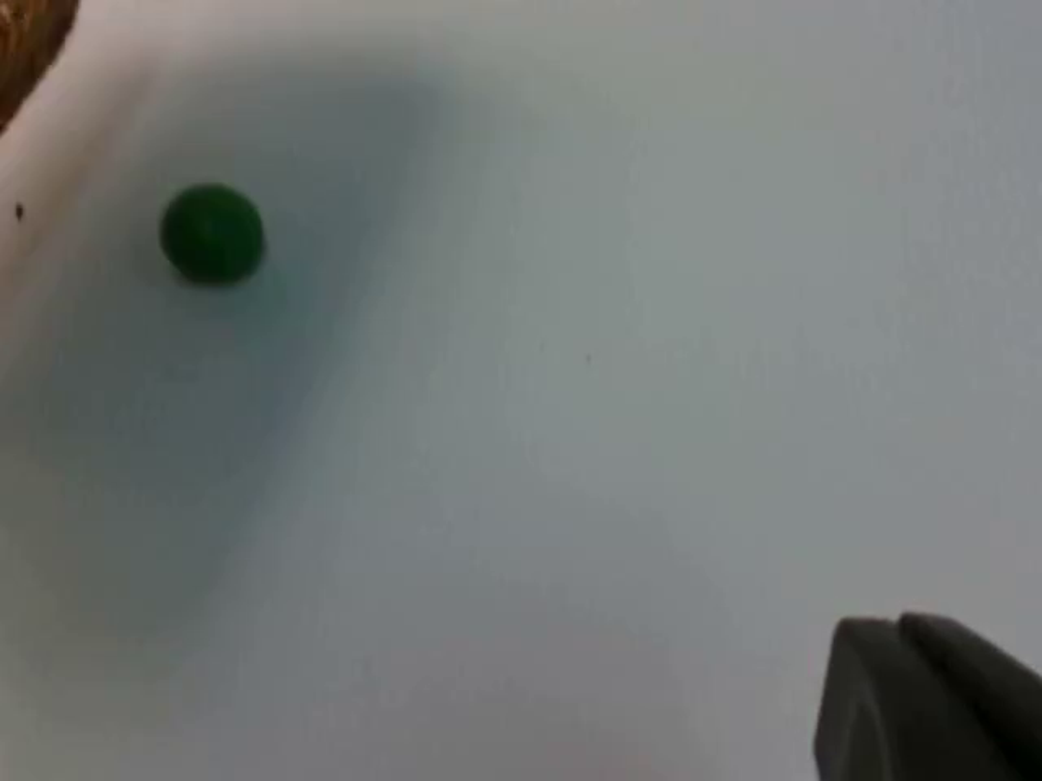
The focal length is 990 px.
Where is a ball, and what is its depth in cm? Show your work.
Position in the image: (212, 233)
Edges: (160, 234), (264, 234)
Span in the image = 264 - 160 = 104 px
Real span: about 4.3 cm
Distance = focal length * real span / span in the image = 990 * 4.3 / 104 = 40.9 cm
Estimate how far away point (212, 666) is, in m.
0.38
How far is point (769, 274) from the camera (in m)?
0.43
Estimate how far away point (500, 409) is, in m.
0.41
